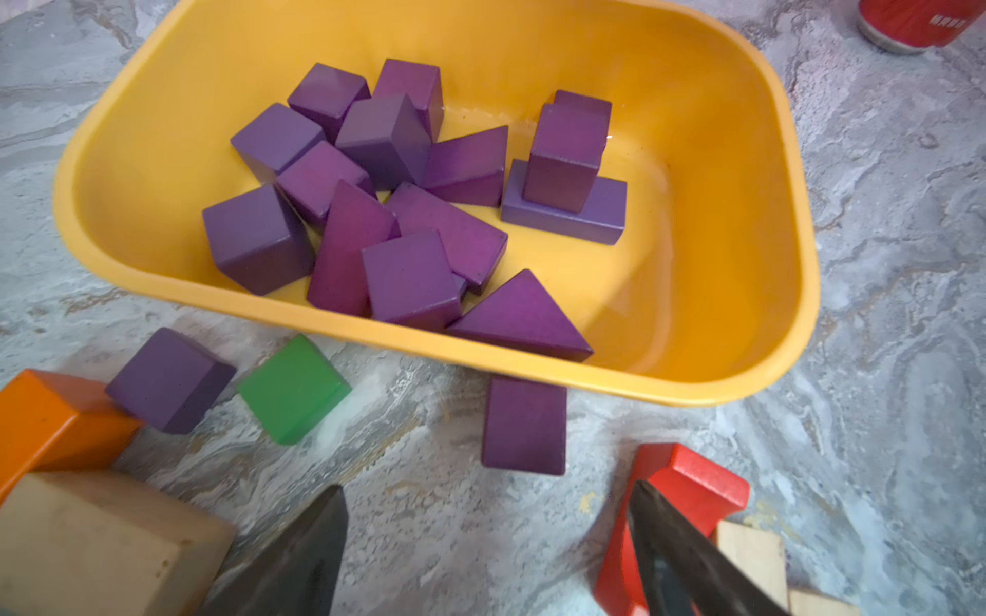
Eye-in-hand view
> Okay so which is closer to the fingers, the cube or the purple bar?
the purple bar
> Does the red block at <688, 490> lie closer than 20 centimetres to the tips of the claw?
yes
> Exercise: find the lateral displacement from the fingertips to the green block at <294, 388>. A rough figure will do. Don't use digits.
left eight centimetres
> please estimate depth for the green block at <294, 388>
A rough figure will do. Don't use digits.
fourteen centimetres
> Find the gripper displacement, left-right and up-down in the camera view, that aligns it with the bin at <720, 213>. A rough figure will do. Don't use digits.
right ten centimetres, up five centimetres
> What's the depth to the bin? A rough figure will do. Don't use digits.
fifteen centimetres
